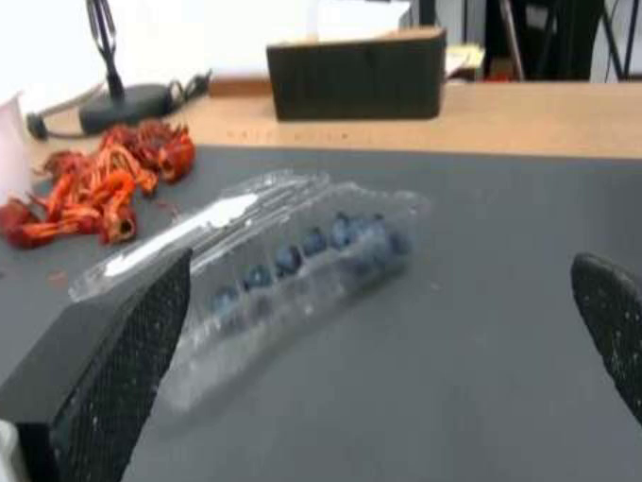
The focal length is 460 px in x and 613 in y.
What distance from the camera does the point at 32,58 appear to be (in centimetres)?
99.0

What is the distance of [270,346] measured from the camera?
286 millimetres

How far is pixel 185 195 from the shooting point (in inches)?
19.08

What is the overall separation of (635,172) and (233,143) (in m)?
0.45

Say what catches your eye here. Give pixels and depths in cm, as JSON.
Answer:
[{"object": "container", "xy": [293, 260], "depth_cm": 31.7}]

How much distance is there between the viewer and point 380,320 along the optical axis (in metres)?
0.29

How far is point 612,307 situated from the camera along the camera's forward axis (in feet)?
0.33

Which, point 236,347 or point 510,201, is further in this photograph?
point 510,201

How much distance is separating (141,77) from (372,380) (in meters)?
0.81

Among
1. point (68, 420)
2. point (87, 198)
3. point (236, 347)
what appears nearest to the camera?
point (68, 420)

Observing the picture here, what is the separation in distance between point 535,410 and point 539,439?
0.048 ft

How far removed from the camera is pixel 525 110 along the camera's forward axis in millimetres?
573

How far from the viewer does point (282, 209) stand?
1.129 ft

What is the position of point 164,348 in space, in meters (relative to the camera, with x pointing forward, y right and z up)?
(0.107, -0.036, -0.019)

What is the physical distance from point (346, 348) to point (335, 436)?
0.05 metres

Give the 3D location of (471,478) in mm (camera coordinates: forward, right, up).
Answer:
(203, 68, -80)

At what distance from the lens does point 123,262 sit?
1.137 feet

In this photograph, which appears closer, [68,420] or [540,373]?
[68,420]
